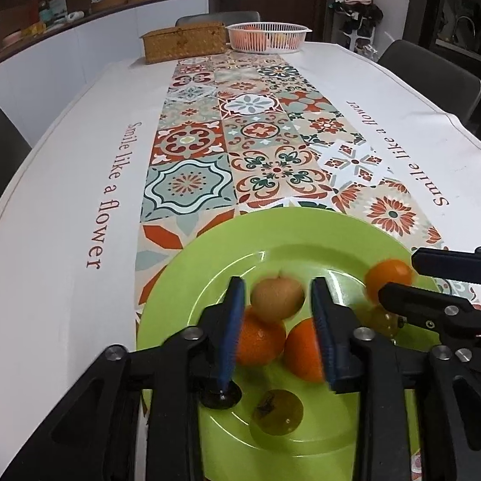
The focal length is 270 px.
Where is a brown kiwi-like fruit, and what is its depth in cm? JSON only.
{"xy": [277, 298], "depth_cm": 11.2}
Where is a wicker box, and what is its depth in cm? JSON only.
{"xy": [191, 40], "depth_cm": 61.9}
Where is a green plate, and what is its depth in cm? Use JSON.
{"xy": [298, 242], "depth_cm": 20.8}
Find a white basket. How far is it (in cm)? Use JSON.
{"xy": [248, 36], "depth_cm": 63.8}
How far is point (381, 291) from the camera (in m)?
0.14
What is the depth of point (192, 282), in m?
0.18
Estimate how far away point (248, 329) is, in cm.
13.4
